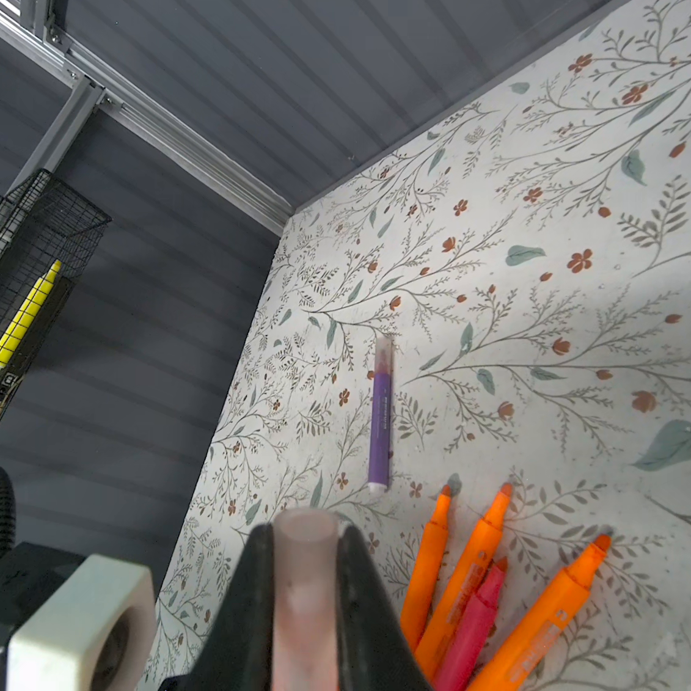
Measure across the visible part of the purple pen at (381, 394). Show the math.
Real size: about 13.5 cm
Opposite edges: (378, 494), (383, 335)
Size in pixels = sqrt((383 - 378)^2 + (494 - 335)^2) = 159 px
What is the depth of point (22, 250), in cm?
56.3
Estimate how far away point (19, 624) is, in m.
0.098
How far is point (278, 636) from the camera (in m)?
0.066
